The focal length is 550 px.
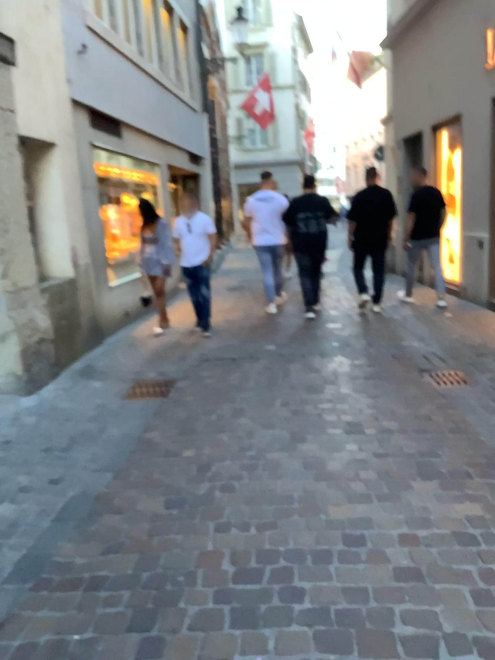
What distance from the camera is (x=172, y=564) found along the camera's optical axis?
217 cm

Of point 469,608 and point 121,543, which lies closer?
point 469,608

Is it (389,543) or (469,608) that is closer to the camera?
(469,608)

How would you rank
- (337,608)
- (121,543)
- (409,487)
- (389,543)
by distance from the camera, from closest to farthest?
(337,608) < (389,543) < (121,543) < (409,487)

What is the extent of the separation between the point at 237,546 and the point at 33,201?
3.46 meters

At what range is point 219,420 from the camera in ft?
12.0

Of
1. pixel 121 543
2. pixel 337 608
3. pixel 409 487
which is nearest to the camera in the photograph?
pixel 337 608

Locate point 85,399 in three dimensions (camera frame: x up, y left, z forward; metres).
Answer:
(-0.59, 1.24, 4.27)

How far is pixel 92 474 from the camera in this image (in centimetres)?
304

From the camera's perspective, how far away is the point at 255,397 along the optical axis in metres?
4.01

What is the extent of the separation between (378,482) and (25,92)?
393 centimetres

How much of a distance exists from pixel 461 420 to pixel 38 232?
362 cm

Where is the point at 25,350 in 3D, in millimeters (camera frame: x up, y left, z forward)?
(-229, 1809, 4547)

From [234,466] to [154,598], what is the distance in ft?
3.45

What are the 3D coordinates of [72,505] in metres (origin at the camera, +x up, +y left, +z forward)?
(-0.90, 0.86, 2.73)

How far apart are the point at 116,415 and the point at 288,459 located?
4.82ft

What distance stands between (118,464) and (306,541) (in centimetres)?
132

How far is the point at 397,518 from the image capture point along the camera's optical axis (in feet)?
7.82

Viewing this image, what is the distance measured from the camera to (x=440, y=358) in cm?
453

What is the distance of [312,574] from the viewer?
203cm

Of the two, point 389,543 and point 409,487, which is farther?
point 409,487

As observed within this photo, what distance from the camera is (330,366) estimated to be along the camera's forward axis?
443 cm

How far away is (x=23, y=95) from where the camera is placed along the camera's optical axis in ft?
14.4
